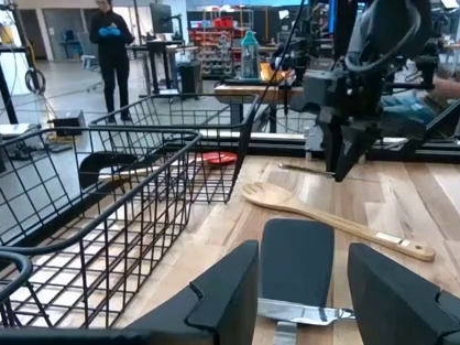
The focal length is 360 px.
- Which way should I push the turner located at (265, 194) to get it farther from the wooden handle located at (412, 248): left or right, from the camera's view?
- left
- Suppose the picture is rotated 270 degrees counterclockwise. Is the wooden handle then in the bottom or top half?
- bottom
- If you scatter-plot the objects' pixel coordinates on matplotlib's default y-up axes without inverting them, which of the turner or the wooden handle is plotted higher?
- the wooden handle
